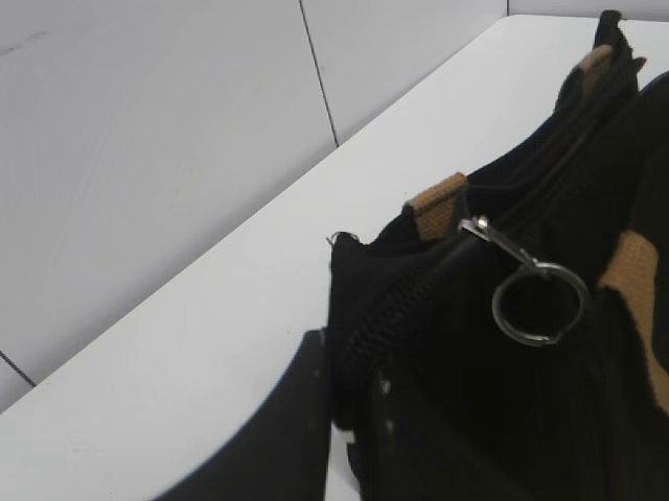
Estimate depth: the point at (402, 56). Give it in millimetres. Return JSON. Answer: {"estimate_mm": 670}
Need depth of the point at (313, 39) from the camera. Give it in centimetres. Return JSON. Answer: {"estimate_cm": 55.1}
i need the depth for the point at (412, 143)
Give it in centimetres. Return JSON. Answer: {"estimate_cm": 59.6}
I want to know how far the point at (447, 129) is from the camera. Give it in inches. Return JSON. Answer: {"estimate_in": 23.6}
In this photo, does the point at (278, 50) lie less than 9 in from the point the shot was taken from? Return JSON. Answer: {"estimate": false}
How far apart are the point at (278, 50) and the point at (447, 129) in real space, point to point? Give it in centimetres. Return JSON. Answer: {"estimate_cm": 21.4}
